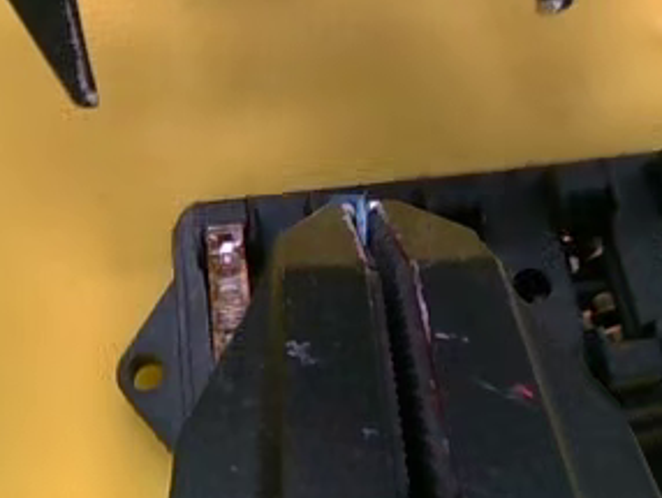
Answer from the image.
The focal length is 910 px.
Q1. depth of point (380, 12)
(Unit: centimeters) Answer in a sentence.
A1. The estimated depth of point (380, 12) from the camera is 17.1 centimeters.

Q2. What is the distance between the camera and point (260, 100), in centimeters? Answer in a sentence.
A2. From the lens, point (260, 100) is about 16.2 centimeters away.

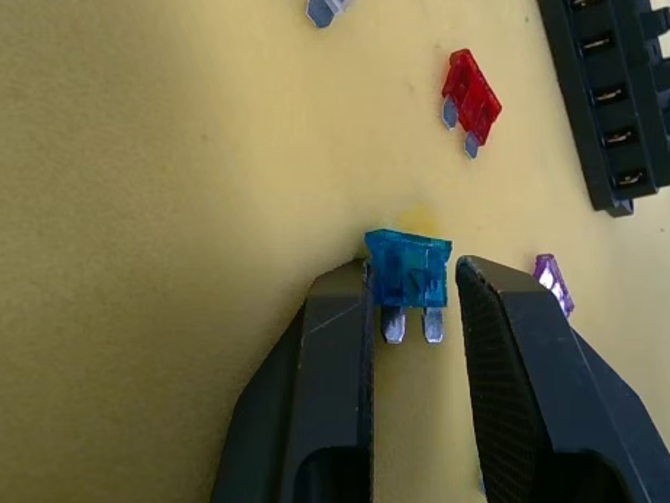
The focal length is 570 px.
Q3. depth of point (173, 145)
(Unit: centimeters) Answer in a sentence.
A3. The estimated depth of point (173, 145) from the camera is 7.4 centimeters.

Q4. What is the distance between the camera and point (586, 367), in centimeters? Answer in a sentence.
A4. From the lens, point (586, 367) is about 6.5 centimeters away.

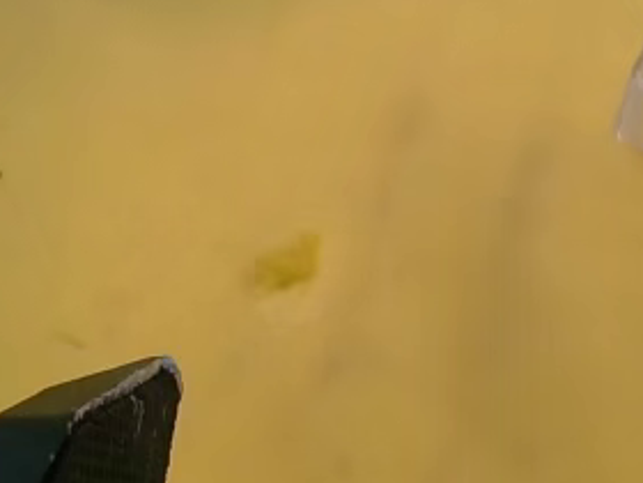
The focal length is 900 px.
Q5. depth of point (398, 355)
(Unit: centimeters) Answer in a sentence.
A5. The estimated depth of point (398, 355) from the camera is 18.9 centimeters.

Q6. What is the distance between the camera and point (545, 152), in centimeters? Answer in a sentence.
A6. From the lens, point (545, 152) is about 21.7 centimeters away.

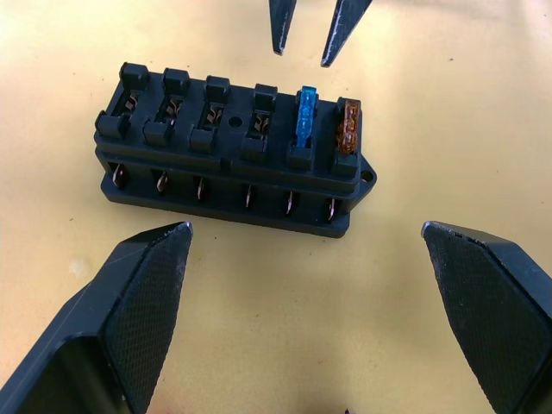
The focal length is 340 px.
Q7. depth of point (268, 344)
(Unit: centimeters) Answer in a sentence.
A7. The estimated depth of point (268, 344) from the camera is 11.2 centimeters.

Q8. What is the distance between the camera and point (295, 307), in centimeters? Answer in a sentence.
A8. From the lens, point (295, 307) is about 11.8 centimeters away.

